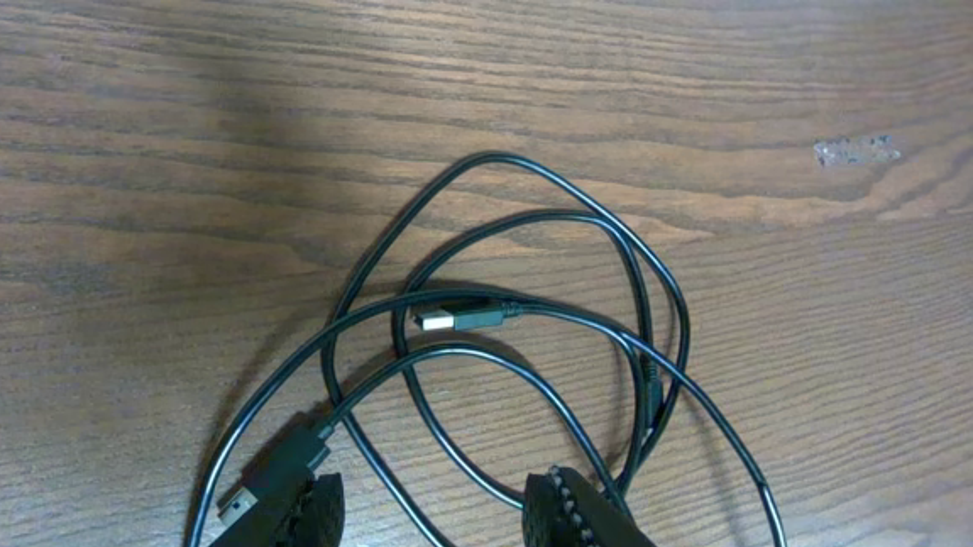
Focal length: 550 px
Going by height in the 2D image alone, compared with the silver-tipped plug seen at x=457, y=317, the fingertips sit lower.
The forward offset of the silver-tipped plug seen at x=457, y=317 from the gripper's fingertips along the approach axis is 11.4 cm.
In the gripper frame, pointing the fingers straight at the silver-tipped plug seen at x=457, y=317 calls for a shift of 0.9 cm right and 2.3 cm down.
